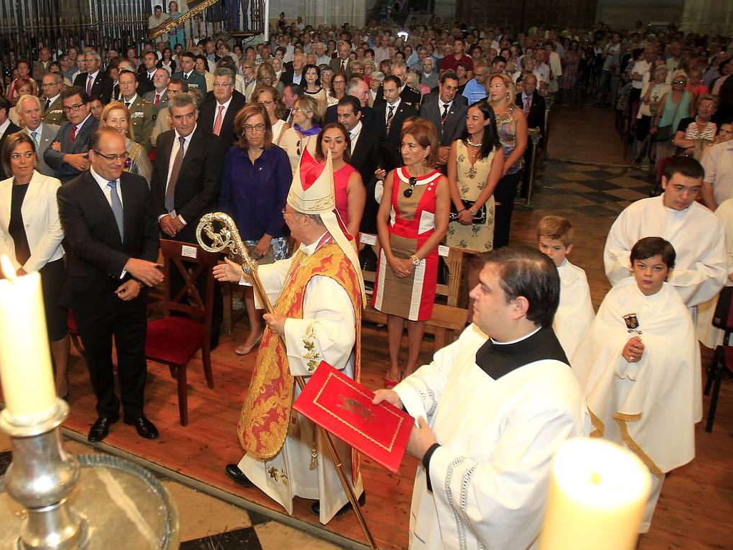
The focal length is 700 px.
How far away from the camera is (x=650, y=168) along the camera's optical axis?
11.0 meters

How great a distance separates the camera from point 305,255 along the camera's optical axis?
309 centimetres

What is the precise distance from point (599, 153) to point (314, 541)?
10.4 m

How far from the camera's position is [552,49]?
16.8m

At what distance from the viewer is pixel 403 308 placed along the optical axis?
15.4ft

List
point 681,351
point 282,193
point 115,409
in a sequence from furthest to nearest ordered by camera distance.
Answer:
point 282,193, point 115,409, point 681,351

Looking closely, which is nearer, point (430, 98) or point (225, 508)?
point (225, 508)

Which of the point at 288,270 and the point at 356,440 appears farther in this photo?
the point at 288,270

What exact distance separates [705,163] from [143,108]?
4.90 metres

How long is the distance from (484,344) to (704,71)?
38.7 ft

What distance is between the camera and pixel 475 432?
209 cm

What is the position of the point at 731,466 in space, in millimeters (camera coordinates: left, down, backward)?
(-2041, 1074, -4099)

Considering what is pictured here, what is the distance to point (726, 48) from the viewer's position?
1554cm

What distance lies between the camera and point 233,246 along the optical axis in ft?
10.4

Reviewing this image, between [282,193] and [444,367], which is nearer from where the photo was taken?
[444,367]

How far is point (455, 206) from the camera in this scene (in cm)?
555

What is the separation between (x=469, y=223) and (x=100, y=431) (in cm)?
321

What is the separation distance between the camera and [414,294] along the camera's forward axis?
4641mm

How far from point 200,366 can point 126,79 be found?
313 cm

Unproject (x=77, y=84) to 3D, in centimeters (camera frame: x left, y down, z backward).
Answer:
(376, -248, -882)

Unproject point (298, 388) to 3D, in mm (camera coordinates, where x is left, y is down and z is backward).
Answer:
(319, 528, -3263)

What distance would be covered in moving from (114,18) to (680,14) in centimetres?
1892

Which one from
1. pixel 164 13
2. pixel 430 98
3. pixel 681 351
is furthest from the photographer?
pixel 164 13
